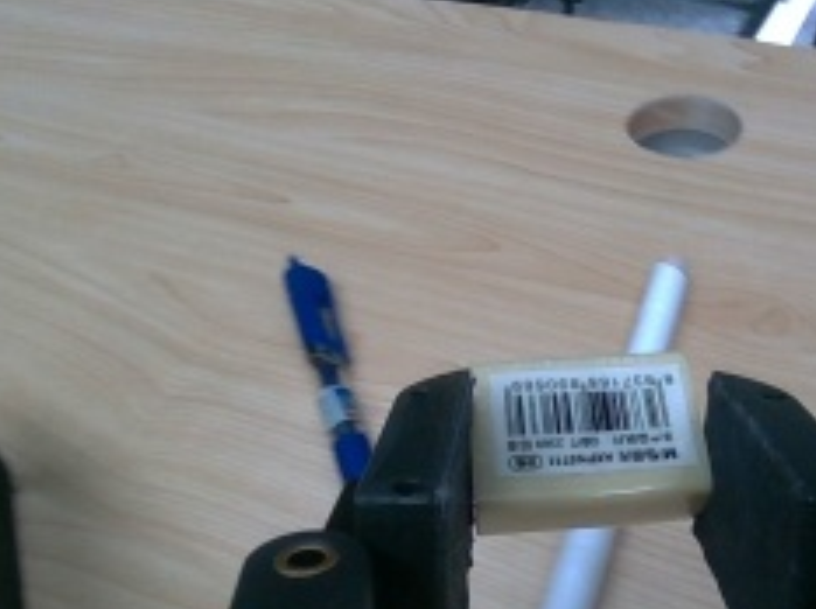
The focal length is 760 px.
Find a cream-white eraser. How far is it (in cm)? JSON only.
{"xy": [590, 446], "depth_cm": 8.8}
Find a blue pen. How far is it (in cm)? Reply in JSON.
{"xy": [306, 281], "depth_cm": 27.4}
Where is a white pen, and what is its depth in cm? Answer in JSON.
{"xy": [572, 589], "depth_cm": 18.9}
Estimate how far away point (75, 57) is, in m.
0.428
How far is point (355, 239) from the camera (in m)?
0.302
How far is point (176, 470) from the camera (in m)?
0.237
